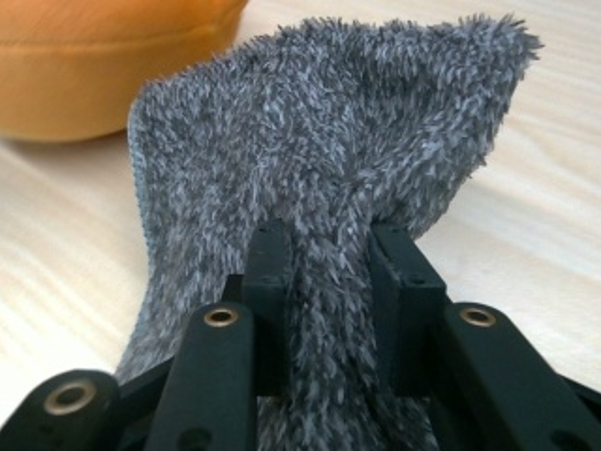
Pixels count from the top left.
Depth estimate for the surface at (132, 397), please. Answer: 6.3 centimeters
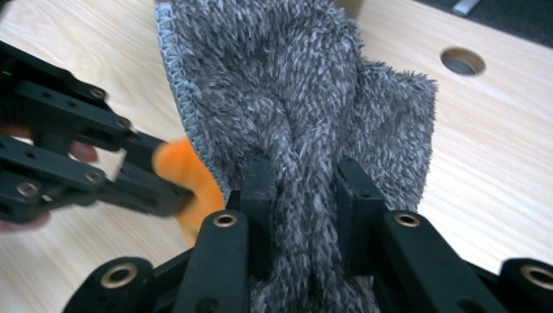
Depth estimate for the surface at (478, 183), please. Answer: 24.9 centimeters
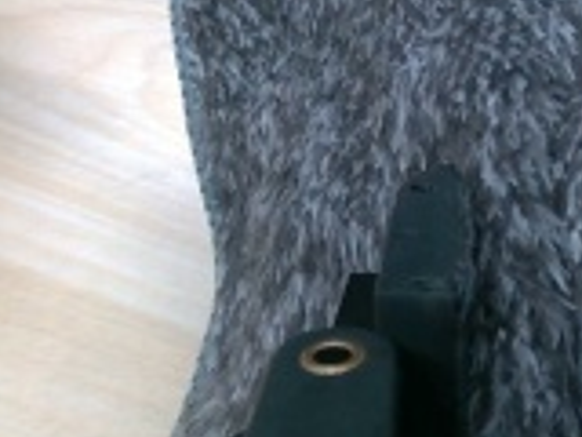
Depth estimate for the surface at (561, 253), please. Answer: 9.0 centimeters
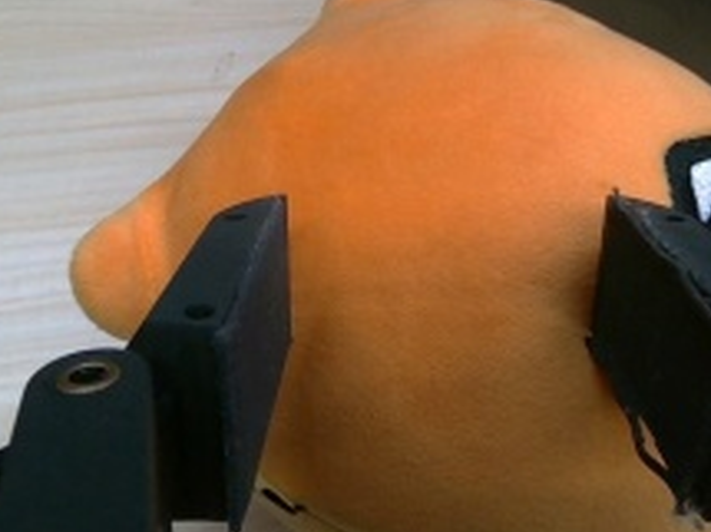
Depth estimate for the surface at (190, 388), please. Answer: 7.3 centimeters
